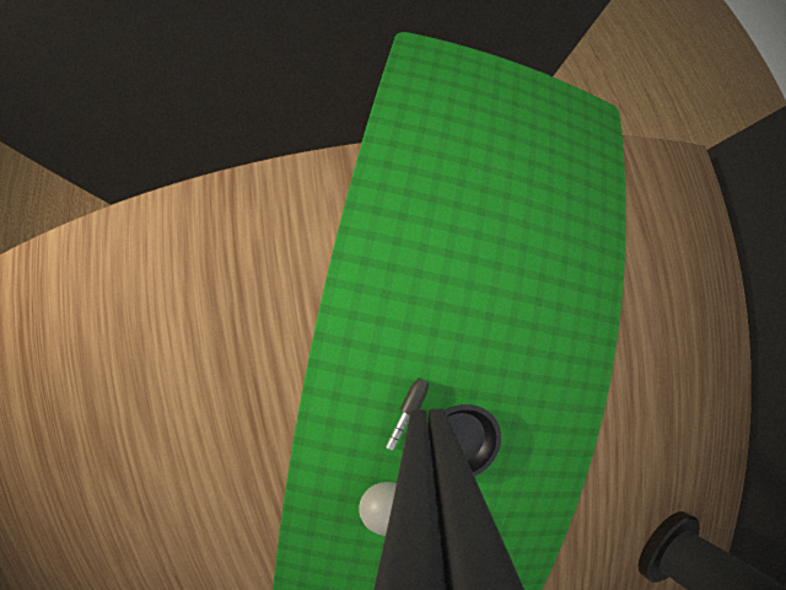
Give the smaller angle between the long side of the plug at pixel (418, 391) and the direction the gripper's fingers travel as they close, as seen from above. Roughly 62 deg
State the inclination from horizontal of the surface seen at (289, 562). Roughly 0 deg
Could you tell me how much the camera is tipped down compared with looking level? Roughly 83 deg
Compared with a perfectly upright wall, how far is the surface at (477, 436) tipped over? Roughly 89 deg
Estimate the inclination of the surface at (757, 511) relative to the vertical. Roughly 0 deg
